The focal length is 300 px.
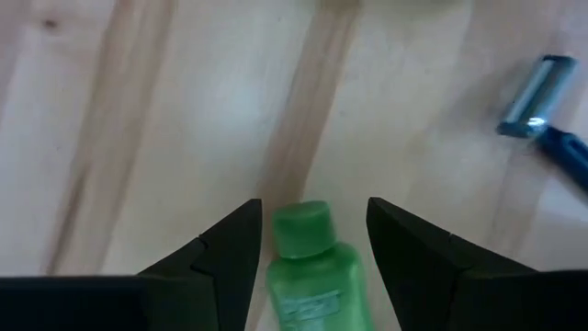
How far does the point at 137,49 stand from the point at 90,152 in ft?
0.156

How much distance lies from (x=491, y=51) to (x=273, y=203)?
113 mm

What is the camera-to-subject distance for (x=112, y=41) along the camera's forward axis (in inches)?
4.84

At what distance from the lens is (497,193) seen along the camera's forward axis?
0.129 meters

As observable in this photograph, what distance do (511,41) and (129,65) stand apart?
0.530ft

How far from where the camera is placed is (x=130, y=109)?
12.5 centimetres

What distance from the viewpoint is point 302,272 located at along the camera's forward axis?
0.106 metres

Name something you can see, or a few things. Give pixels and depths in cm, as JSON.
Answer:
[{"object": "small green bottle", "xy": [310, 267], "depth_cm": 10.7}, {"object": "razor", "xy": [542, 124], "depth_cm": 11.0}]

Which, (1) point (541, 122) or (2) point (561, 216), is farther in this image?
(2) point (561, 216)

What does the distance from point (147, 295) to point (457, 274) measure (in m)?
0.057

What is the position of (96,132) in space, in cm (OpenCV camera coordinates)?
(-8.2, -1.3, 12.5)

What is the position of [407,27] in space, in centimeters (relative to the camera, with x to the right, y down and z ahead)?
(4.8, -5.7, 12.5)

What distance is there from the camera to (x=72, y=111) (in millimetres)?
124

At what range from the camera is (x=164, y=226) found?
12.7 cm

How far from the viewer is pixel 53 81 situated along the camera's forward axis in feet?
0.405

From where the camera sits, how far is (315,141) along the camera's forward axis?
126 millimetres
